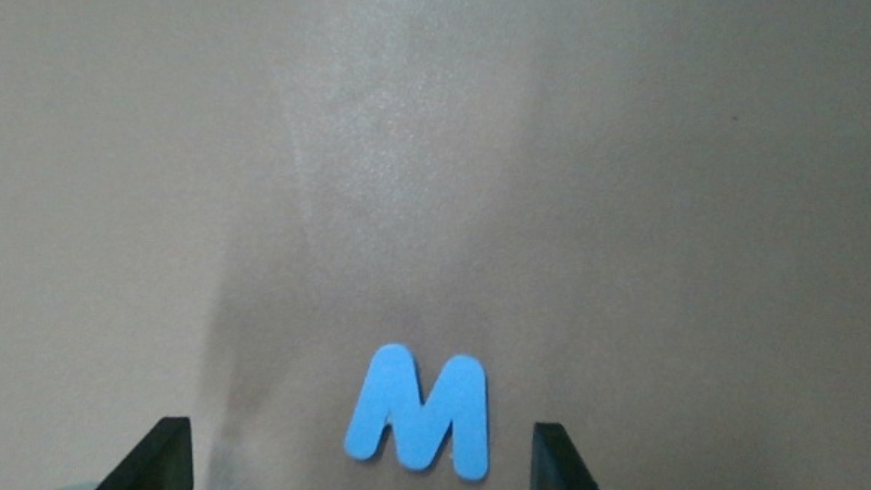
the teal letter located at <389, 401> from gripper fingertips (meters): 0.019
